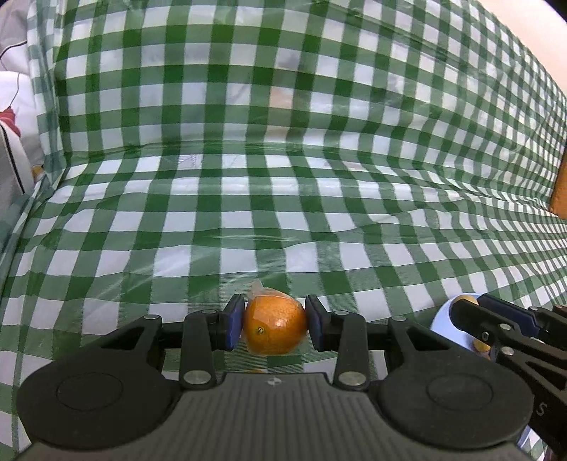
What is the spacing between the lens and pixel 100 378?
1.95 inches

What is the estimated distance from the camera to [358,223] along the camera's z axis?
309mm

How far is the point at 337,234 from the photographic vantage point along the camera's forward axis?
11.15 inches

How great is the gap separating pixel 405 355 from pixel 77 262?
0.881ft

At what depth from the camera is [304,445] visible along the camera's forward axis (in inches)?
1.53

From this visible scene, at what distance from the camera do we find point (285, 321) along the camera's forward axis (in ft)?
0.40

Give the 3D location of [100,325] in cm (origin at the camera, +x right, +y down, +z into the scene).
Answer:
(-14.2, 7.2, 17.0)

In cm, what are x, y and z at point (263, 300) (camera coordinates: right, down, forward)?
(-0.7, 3.3, 13.0)

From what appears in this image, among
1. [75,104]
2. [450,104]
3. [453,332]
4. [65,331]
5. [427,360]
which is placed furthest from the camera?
[450,104]

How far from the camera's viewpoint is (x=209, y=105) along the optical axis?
32.2 cm

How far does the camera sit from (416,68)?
0.33 m

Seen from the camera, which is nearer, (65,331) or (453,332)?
(65,331)

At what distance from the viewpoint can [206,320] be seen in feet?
0.31

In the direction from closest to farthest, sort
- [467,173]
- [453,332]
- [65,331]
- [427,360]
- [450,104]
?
[427,360], [65,331], [453,332], [450,104], [467,173]

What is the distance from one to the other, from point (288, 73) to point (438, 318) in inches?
13.71

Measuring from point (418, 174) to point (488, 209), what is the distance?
17.7 centimetres

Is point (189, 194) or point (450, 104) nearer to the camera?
point (189, 194)

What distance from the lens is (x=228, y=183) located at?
0.31 m

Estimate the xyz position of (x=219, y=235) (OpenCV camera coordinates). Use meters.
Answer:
(-0.056, -0.001, 0.257)

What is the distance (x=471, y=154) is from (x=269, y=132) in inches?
17.06

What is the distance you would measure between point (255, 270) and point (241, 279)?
17 mm

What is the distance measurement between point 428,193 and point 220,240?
33.0 centimetres

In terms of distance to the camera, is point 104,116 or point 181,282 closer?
point 181,282
